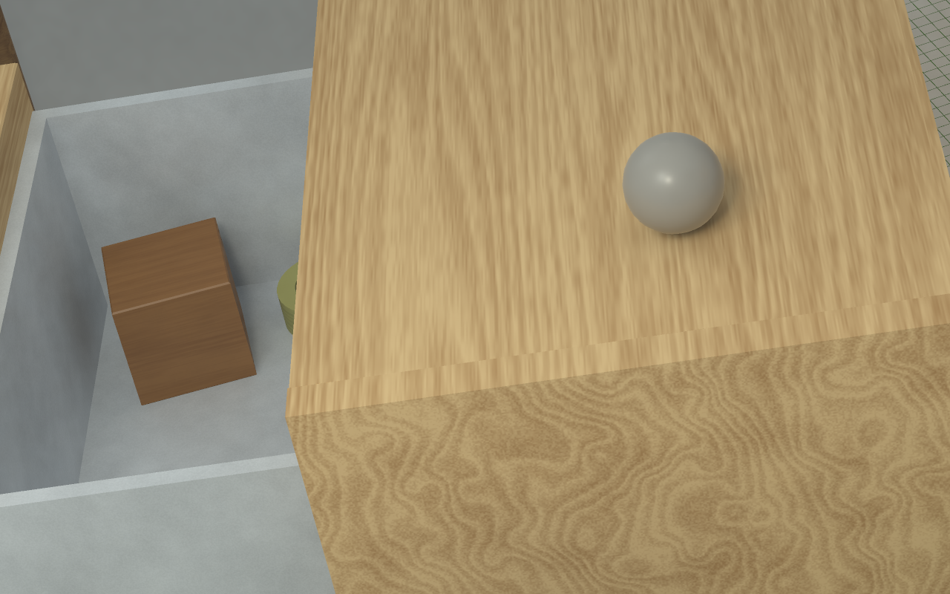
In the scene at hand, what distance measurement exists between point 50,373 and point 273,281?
0.524ft

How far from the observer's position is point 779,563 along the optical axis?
1.060 metres

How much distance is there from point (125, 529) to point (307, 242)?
13.7 centimetres

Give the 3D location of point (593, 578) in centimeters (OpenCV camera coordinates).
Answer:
(4.7, 11.1, 106.4)

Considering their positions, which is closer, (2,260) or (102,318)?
(2,260)

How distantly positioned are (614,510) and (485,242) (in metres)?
0.121

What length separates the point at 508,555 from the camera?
1.056 meters

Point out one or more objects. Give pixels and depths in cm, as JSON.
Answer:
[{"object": "cube", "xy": [177, 311], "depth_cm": 127.5}]

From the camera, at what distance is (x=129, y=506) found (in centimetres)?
107.6

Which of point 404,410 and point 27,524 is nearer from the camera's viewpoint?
point 404,410

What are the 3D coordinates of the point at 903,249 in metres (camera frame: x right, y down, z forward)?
(0.163, -0.018, 1.028)

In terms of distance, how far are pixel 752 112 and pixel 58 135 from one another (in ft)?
1.217

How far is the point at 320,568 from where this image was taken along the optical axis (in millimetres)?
1098

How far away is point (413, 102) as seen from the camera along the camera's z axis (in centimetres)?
117.0

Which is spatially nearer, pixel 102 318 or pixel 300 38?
pixel 102 318

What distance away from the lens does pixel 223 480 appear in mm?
1068

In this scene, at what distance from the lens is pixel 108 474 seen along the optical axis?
49.85 inches

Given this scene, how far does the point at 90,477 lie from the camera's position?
1.267 m
